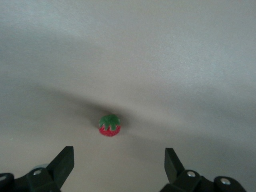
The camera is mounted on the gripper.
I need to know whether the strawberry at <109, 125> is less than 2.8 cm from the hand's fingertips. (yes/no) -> no
